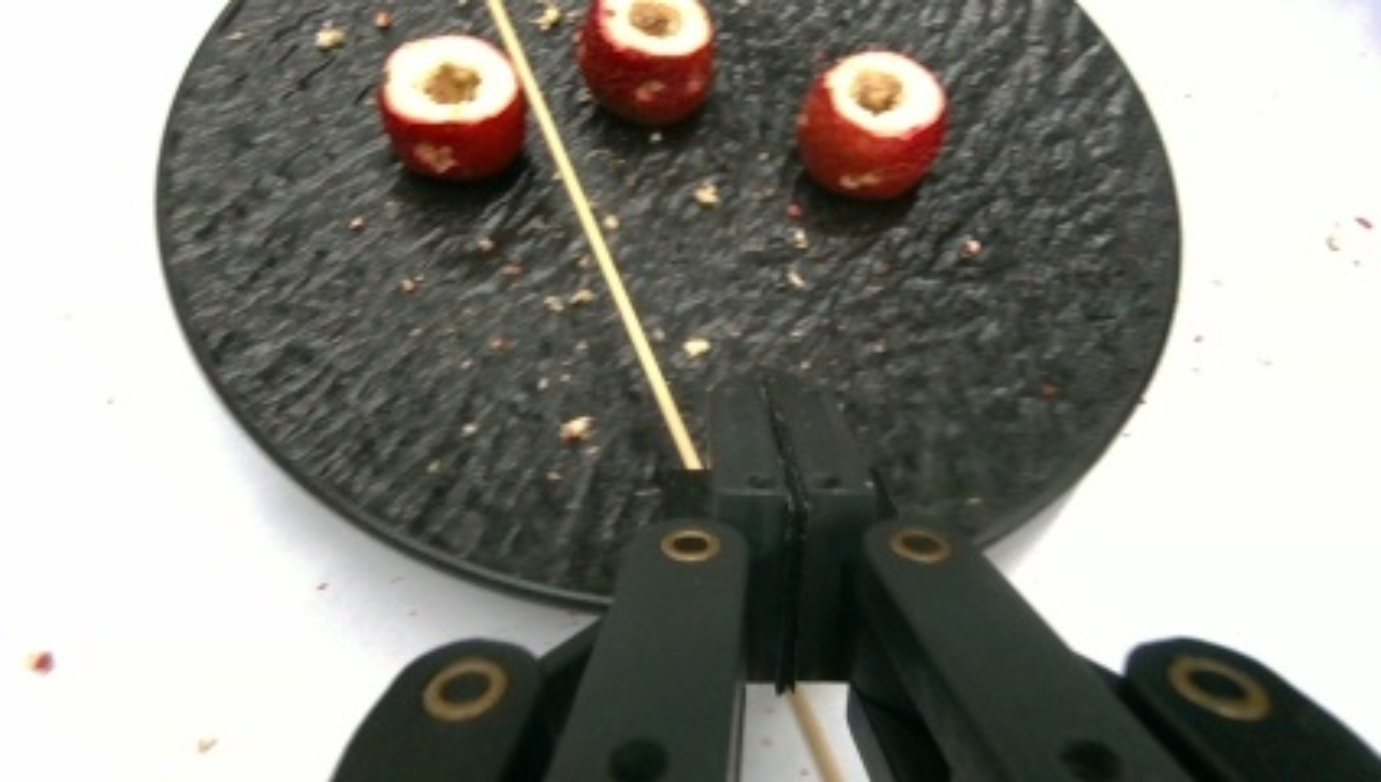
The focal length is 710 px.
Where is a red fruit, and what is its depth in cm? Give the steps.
Pixel: (454, 105)
Edges: (382, 109), (526, 109)
Apparent span = 526 - 382 = 144 px
Real span ≈ 2.7 cm
Distance from the camera = focal length · real span / apparent span = 710 · 2.7 / 144 = 13.3 cm
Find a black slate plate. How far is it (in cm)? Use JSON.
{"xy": [405, 392], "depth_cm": 12.3}
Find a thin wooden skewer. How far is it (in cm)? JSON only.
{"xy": [669, 408], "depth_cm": 13.1}
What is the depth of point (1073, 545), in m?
0.14
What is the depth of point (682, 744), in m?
0.05
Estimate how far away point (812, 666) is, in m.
0.08
